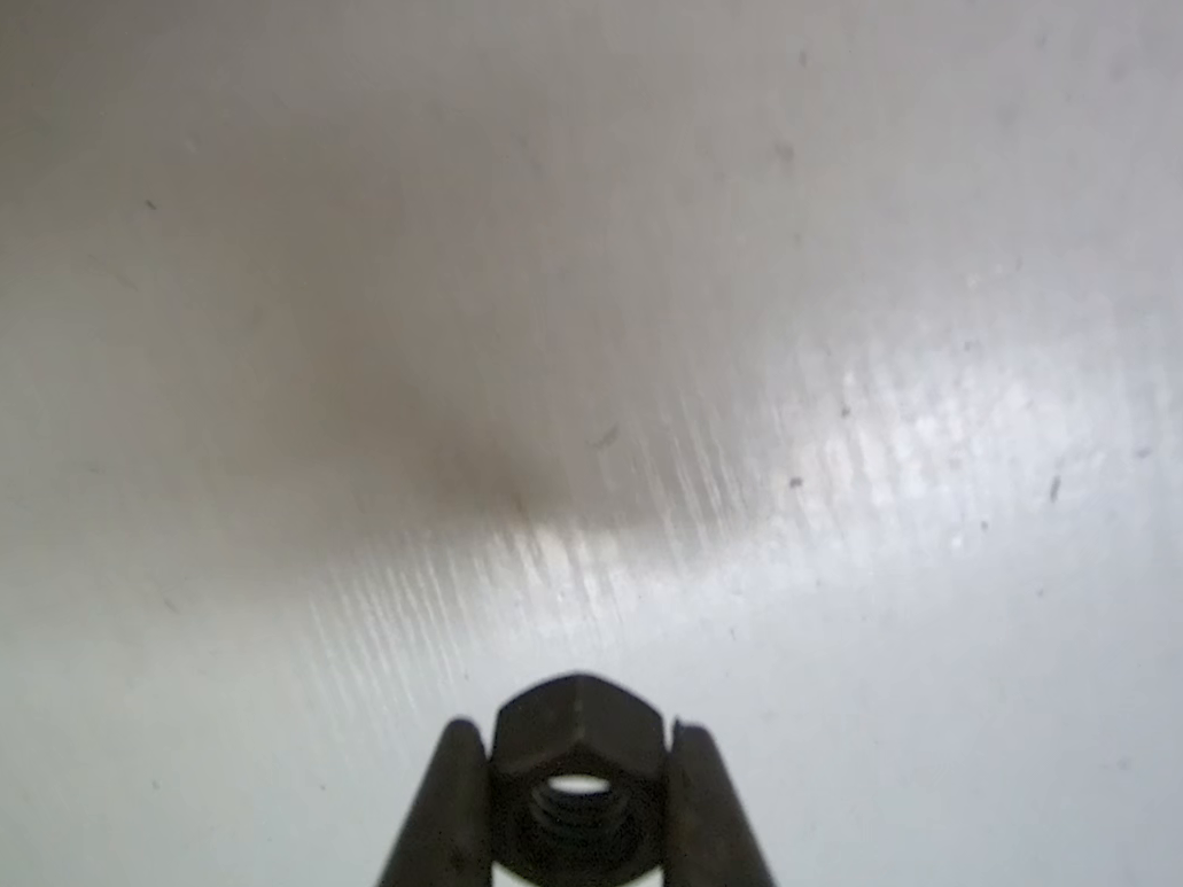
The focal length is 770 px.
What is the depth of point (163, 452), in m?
0.125
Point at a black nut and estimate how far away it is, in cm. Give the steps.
Position in the image: (580, 741)
Opposite edges: (491, 785), (664, 785)
Size in the image = 664 - 491 = 173 px
True size ~ 1.9 cm
Depth = focal length * true size / size in the image = 770 * 1.9 / 173 = 8.5 cm
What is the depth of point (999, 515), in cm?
12.0
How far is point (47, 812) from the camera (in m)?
0.145
